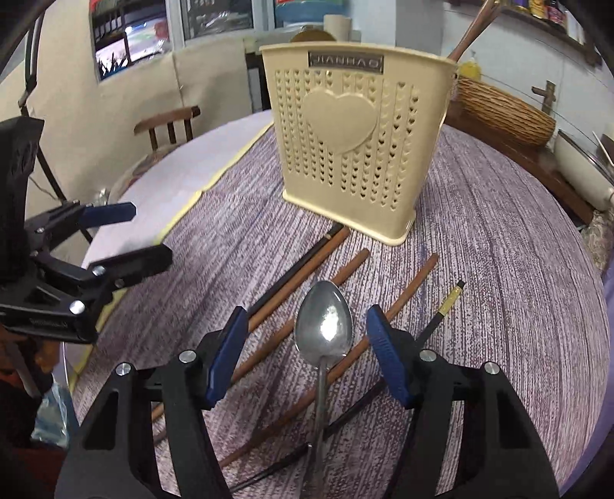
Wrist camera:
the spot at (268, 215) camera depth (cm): 22.9
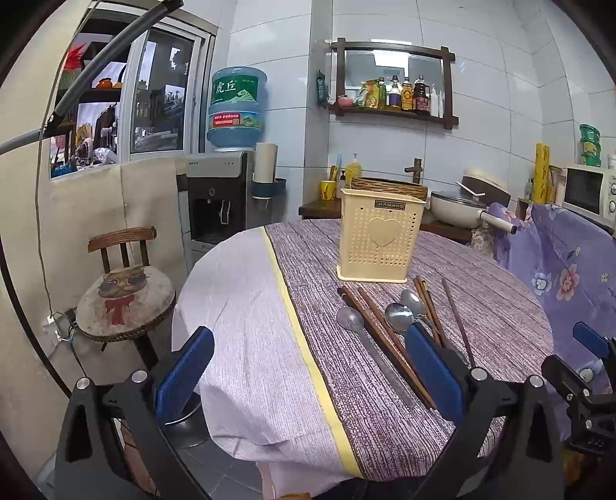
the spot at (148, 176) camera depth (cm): 76.1
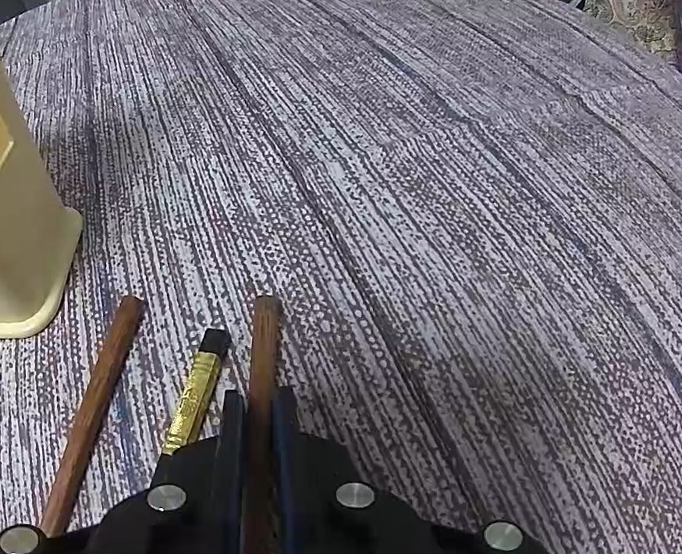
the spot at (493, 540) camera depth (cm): 6.7
